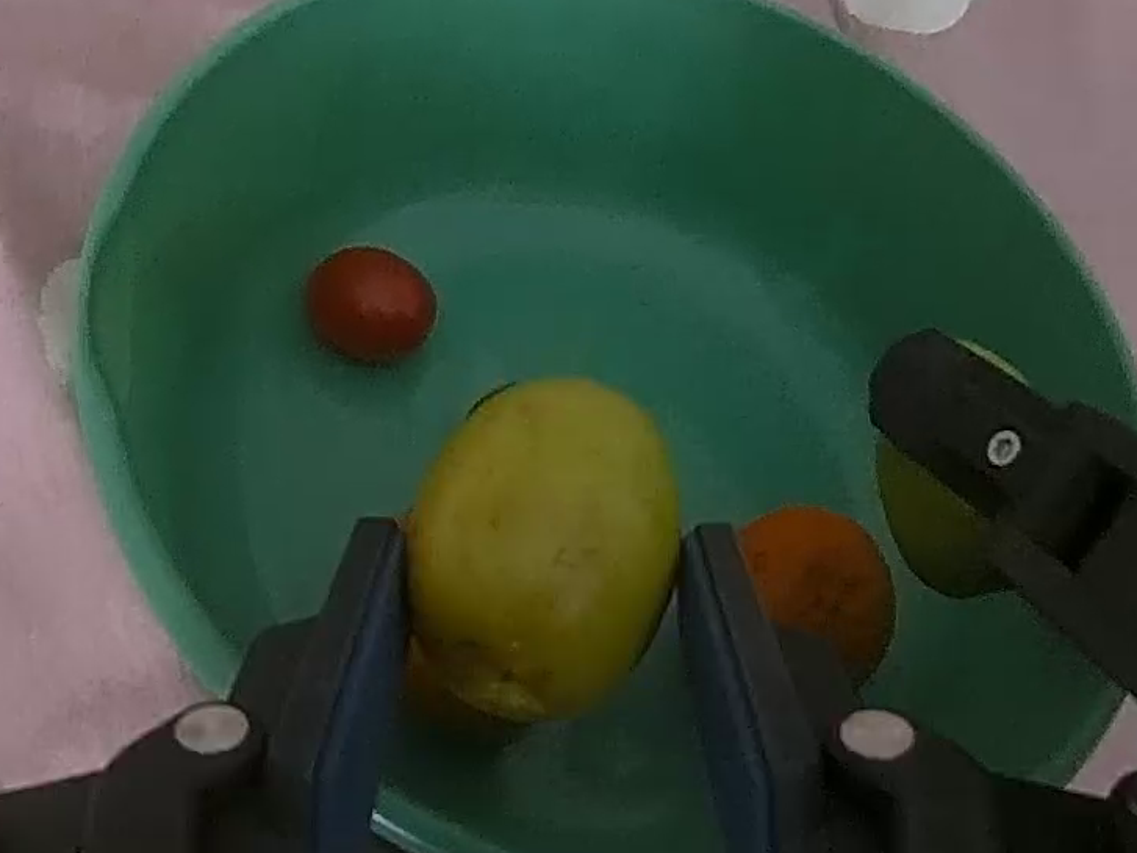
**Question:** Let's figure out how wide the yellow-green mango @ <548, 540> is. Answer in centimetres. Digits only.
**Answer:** 3.3

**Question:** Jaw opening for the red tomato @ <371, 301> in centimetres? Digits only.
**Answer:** 3.0

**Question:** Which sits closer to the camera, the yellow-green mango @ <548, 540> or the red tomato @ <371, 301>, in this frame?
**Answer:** yellow-green mango

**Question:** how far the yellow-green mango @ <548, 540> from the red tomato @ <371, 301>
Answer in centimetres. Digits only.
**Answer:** 11.7

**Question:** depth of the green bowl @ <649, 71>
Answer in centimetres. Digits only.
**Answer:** 23.7

